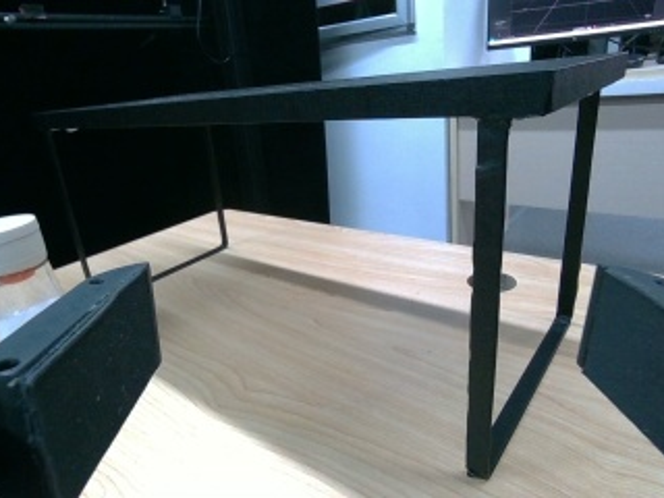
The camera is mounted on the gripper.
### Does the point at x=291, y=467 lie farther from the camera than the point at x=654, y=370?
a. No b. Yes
b

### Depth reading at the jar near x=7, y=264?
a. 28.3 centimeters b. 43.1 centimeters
a

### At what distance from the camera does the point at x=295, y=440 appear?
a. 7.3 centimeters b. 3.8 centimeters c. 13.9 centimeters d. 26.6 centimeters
d

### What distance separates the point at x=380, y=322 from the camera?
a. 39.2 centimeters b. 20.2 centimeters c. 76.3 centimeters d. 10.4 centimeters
a

